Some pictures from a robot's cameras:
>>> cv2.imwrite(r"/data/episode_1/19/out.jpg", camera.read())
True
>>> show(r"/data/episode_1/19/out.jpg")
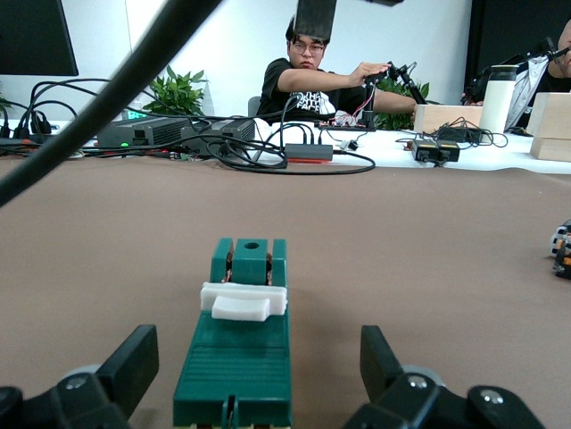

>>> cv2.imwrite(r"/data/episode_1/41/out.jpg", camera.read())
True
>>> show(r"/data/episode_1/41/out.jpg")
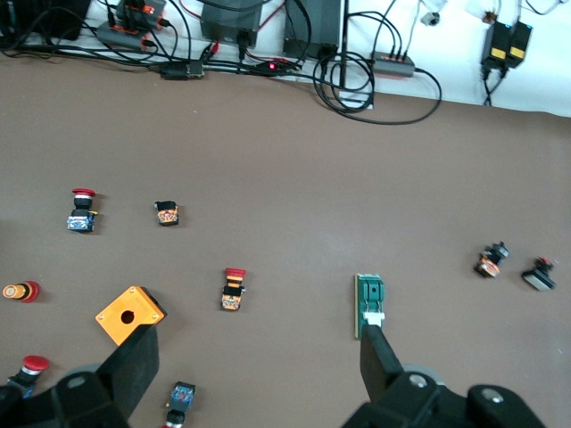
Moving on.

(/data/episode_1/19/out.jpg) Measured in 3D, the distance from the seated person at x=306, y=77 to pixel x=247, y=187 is 48 inches.
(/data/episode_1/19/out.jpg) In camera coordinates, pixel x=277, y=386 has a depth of 5 inches.
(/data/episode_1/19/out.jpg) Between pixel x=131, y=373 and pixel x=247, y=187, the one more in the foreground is pixel x=131, y=373.
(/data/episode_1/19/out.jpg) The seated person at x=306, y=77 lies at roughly 61 inches from the camera.
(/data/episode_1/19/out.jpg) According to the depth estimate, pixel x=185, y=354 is 7 inches from the camera.
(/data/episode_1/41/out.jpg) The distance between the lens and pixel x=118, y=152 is 27 inches.
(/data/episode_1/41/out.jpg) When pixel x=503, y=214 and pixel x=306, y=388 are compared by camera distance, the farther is pixel x=503, y=214.
